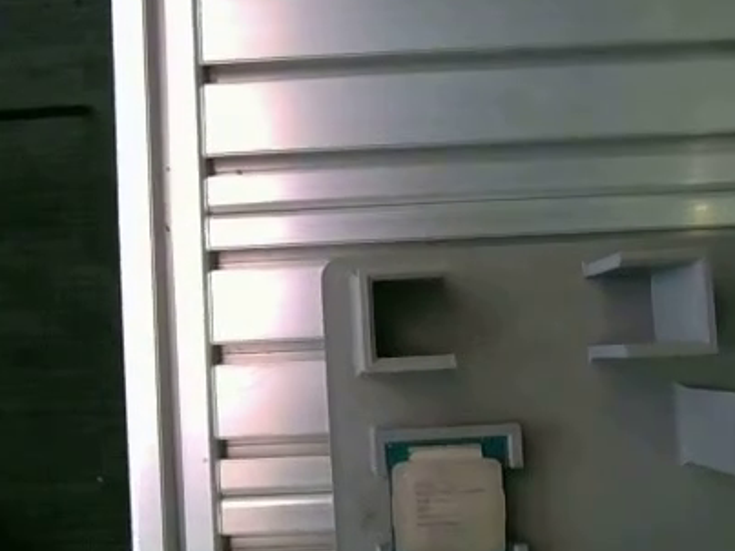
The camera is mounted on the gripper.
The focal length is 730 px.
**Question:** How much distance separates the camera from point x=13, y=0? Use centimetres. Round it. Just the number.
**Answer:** 119

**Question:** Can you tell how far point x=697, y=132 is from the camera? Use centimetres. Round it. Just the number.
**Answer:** 32

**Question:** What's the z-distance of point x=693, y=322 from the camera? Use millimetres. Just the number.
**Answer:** 269

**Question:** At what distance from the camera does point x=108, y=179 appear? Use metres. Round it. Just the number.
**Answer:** 1.16

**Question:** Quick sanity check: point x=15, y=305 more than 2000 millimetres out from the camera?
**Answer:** No

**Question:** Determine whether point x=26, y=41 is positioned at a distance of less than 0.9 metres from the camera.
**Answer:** No

